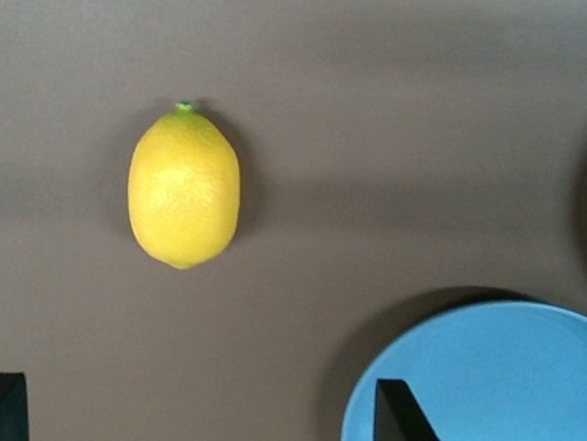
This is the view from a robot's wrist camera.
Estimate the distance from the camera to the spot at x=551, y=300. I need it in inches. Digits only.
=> 15.5
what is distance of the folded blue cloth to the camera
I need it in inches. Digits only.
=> Can't see any folded blue cloth.
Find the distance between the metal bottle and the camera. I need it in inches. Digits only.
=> No metal bottle in view.
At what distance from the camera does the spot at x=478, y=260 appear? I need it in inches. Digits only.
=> 15.1
